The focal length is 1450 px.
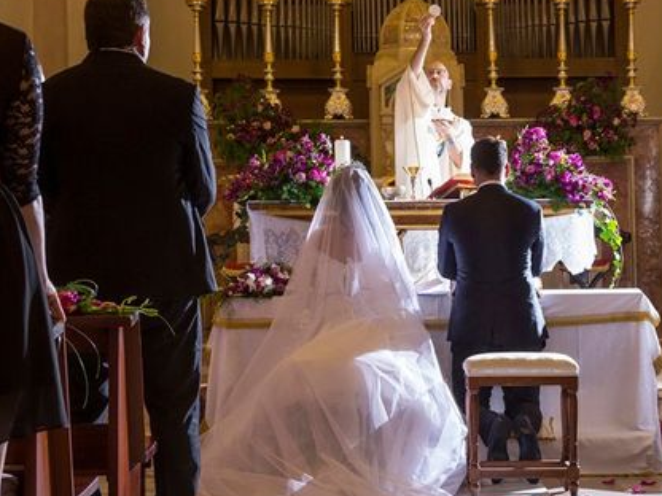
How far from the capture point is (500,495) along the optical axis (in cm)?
703

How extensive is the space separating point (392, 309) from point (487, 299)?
0.70 meters

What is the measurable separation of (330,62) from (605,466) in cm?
620

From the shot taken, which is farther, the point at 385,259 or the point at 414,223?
the point at 414,223

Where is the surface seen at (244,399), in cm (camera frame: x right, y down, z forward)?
(-39, 69, 656)

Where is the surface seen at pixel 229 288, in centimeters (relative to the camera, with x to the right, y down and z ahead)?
(-54, 22, 774)

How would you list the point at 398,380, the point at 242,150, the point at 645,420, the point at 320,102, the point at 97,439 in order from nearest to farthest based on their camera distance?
the point at 97,439 → the point at 398,380 → the point at 645,420 → the point at 242,150 → the point at 320,102

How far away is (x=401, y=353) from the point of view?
6.56 m

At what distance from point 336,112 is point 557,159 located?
10.2ft

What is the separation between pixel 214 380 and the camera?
7.65 metres

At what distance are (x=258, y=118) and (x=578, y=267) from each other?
9.96ft

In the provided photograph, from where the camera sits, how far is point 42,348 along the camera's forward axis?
10.4ft

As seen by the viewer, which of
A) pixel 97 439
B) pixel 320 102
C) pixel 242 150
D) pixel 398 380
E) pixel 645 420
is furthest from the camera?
pixel 320 102

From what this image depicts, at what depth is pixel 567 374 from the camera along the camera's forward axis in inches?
266

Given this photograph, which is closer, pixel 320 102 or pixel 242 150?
pixel 242 150

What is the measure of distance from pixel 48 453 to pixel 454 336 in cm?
367

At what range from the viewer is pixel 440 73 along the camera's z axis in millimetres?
9842

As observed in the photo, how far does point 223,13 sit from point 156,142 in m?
8.03

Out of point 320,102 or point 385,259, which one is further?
point 320,102

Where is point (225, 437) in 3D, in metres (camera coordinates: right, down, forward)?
(-0.46, 0.83, 6.38)

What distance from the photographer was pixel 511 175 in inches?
376

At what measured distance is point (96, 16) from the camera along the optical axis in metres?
4.98

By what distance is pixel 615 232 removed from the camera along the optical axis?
921cm
